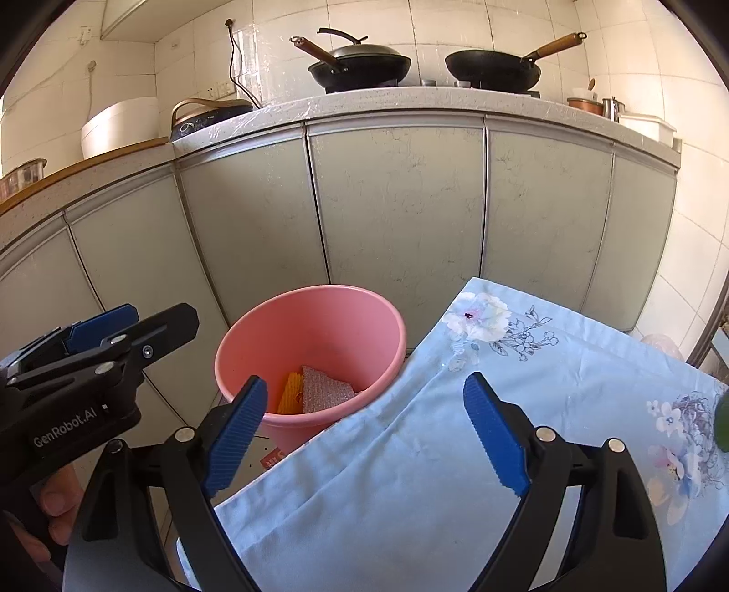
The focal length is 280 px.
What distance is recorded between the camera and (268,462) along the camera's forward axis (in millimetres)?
404

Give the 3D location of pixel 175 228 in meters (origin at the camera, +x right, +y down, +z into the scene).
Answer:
(-0.502, -0.191, 0.596)

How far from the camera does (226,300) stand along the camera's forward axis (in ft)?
2.636

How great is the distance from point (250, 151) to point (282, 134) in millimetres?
89

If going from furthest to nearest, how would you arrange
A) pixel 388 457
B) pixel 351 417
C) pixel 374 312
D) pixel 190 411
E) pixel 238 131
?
pixel 190 411 > pixel 238 131 > pixel 374 312 > pixel 351 417 > pixel 388 457

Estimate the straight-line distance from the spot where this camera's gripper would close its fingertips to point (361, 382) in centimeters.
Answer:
34.3

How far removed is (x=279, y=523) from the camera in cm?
14.8

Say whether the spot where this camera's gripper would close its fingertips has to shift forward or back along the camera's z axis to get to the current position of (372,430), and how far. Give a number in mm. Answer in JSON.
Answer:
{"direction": "forward", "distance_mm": 85}

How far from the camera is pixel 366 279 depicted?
2.386 feet

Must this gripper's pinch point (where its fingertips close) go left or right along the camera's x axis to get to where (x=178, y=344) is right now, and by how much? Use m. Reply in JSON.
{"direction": "left", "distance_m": 0.087}

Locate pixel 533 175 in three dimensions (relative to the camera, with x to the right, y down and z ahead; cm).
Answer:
(39.3, -29.6, 52.6)

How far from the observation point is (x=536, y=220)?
23.15 inches

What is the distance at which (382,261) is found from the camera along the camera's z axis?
2.279 feet

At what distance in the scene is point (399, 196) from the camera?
0.599 metres

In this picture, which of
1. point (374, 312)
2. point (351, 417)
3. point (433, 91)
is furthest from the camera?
point (433, 91)

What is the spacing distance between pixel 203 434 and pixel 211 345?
0.813 metres

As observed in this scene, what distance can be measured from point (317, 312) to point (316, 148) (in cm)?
37.9

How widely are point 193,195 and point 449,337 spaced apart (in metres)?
0.716

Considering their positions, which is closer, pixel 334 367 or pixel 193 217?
pixel 334 367

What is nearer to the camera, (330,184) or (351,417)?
(351,417)

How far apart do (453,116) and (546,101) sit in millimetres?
236

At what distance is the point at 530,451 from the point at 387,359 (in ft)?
1.000

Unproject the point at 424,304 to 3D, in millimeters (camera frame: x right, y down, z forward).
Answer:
(159, 11, 760)

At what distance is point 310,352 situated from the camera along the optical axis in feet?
1.447

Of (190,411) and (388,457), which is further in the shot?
(190,411)

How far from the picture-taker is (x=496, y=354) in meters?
0.271

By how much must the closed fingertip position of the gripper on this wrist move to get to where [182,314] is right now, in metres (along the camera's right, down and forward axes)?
(-0.088, -0.030, -0.017)
